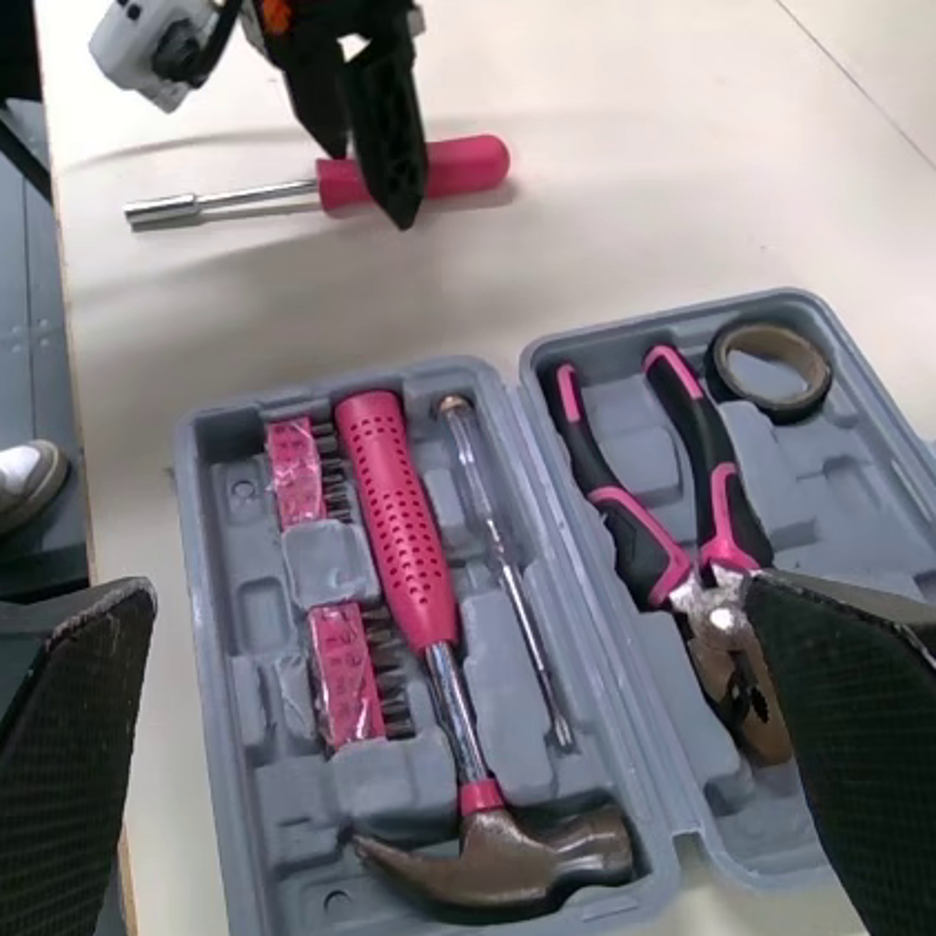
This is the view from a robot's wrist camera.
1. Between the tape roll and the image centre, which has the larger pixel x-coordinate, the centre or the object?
The object
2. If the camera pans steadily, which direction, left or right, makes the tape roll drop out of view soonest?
Left
